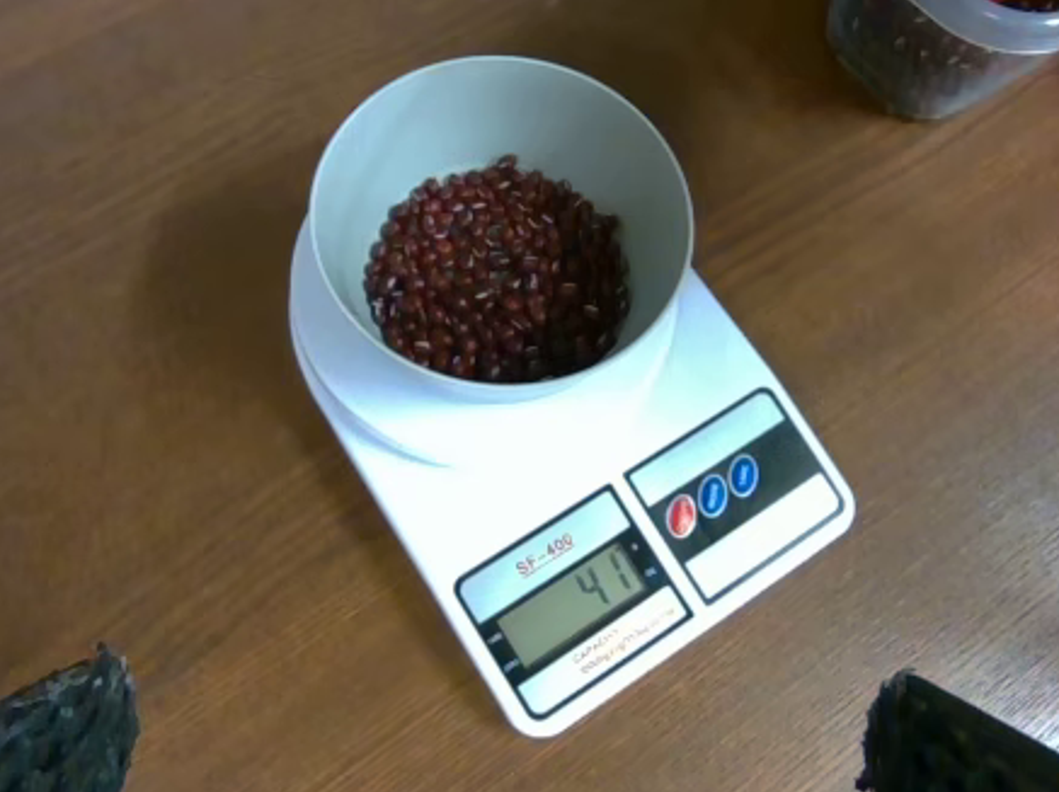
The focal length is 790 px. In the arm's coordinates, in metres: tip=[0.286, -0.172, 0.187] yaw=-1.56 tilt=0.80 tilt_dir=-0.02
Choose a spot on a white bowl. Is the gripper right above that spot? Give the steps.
White bowl: at (473, 110)
Where the gripper would land: (493, 715)
Offset right in the picture ≈ -0.011 m
Offset up in the picture ≈ 0.200 m
Picture right, in the arm's axes = (cos(yaw), sin(yaw)) = (cos(-1.56), sin(-1.56)) = (0.011, -1.000)
Picture up, in the arm's axes = (-sin(yaw), cos(yaw)) = (1.000, 0.011)
Move = offset right × picture right + offset up × picture up = -0.011 × (0.011, -1.000) + 0.200 × (1.000, 0.011) = (0.200, 0.013) m
New position = tip + move = (0.286, -0.172) + (0.200, 0.013) = (0.486, -0.159) m
Length of the move = √(0.200² + 0.013²) = 0.200 m
Lined up (within 0.02 m)? 0.200 ≥ 0.02, so no
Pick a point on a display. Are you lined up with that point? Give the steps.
Display: at (592, 592)
Where the gripper would land: (493, 715)
Offset right in the picture ≈ 0.034 m
Offset up in the picture ≈ 0.041 m
Picture right, in the arm's axes = (cos(yaw), sin(yaw)) = (cos(-1.56), sin(-1.56)) = (0.011, -1.000)
Picture up, in the arm's axes = (-sin(yaw), cos(yaw)) = (1.000, 0.011)
Move = offset right × picture right + offset up × picture up = 0.034 × (0.011, -1.000) + 0.041 × (1.000, 0.011) = (0.041, -0.034) m
New position = tip + move = (0.286, -0.172) + (0.041, -0.034) = (0.327, -0.206) m
Length of the move = √(0.041² + (-0.034)²) = 0.053 m
Lined up (within 0.02 m)? 0.053 ≥ 0.02, so no
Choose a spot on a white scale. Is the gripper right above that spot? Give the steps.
White scale: at (607, 507)
Where the gripper would land: (493, 715)
Offset right in the picture ≈ 0.040 m
Offset up in the picture ≈ 0.071 m
Picture right, in the arm's axes = (cos(yaw), sin(yaw)) = (cos(-1.56), sin(-1.56)) = (0.011, -1.000)
Picture up, in the arm's axes = (-sin(yaw), cos(yaw)) = (1.000, 0.011)
Move = offset right × picture right + offset up × picture up = 0.040 × (0.011, -1.000) + 0.071 × (1.000, 0.011) = (0.071, -0.039) m
New position = tip + move = (0.286, -0.172) + (0.071, -0.039) = (0.357, -0.211) m
Length of the move = √(0.071² + (-0.039)²) = 0.081 m
Lined up (within 0.02 m)? 0.081 ≥ 0.02, so no
